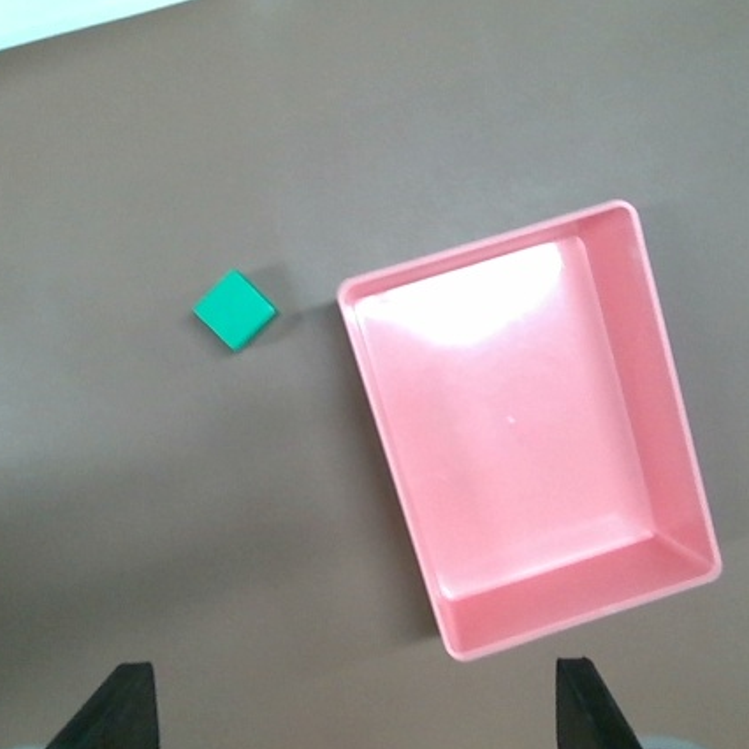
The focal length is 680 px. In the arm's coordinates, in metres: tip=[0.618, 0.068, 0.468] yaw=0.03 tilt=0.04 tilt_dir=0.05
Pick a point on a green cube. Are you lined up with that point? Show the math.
Green cube: at (234, 308)
Where the gripper would land: (363, 428)
Offset right in the picture ≈ -0.103 m
Offset up in the picture ≈ 0.108 m
Picture right, in the arm's axes = (cos(yaw), sin(yaw)) = (cos(0.03), sin(0.03)) = (1.000, 0.030)
Picture up, in the arm's axes = (-sin(yaw), cos(yaw)) = (-0.030, 1.000)
Move = offset right · picture right + offset up · picture up = -0.103 · (1.000, 0.030) + 0.108 · (-0.030, 1.000) = (-0.106, 0.105) m
Target = tip + move = (0.618, 0.068) + (-0.106, 0.105) = (0.512, 0.173) m
Distance to move = √((-0.106)² + 0.105²) = 0.149 m
Lined up (within 0.02 m)? 0.149 ≥ 0.02, so no
